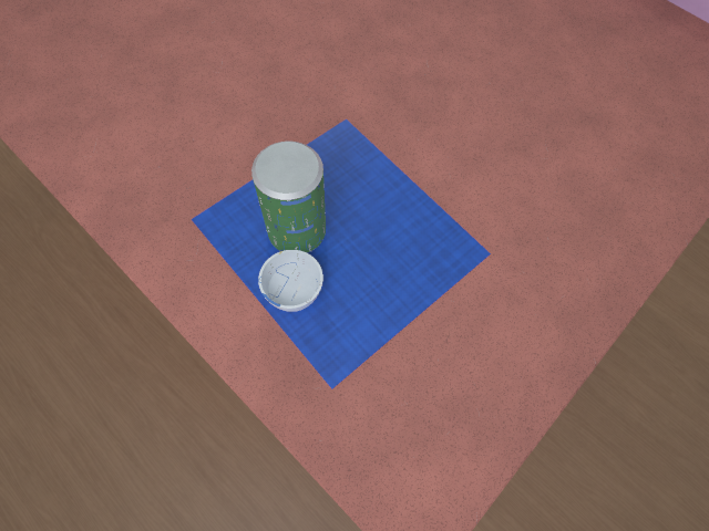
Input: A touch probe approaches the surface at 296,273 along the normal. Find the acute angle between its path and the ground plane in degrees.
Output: 90°.
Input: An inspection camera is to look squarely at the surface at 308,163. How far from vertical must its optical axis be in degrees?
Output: 0°.
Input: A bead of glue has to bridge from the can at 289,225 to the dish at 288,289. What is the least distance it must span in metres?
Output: 0.005 metres.
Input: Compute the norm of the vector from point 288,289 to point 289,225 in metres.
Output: 0.079 metres.
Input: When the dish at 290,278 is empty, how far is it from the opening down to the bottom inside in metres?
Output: 0.023 metres.
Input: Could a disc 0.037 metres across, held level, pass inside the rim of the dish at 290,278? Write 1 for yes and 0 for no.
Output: 1
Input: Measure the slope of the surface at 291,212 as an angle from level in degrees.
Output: 90°.
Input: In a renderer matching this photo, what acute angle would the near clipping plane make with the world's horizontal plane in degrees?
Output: 25°.
